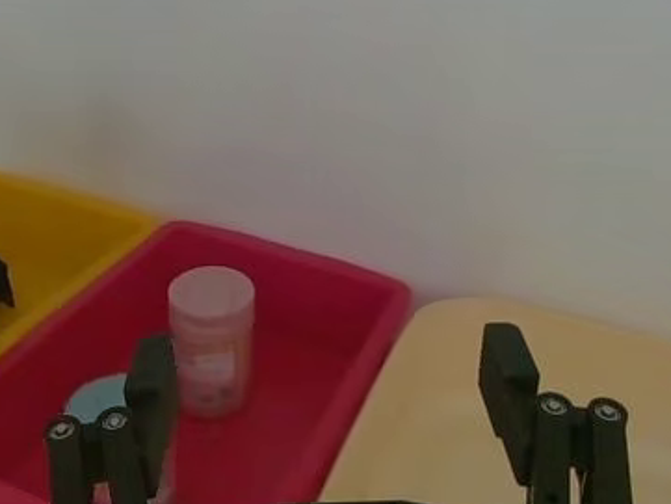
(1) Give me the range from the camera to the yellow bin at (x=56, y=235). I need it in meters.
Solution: Estimated at 0.541 m.
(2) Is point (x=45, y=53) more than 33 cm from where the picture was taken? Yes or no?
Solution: Yes
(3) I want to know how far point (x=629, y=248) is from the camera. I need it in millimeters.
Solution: 419 mm from the camera.
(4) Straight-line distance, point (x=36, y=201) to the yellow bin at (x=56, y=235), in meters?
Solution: It comes to 0.029 m.
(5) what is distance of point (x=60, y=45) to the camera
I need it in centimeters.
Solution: Maybe 49.6 cm.
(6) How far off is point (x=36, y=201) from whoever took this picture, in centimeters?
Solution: About 53.6 cm.
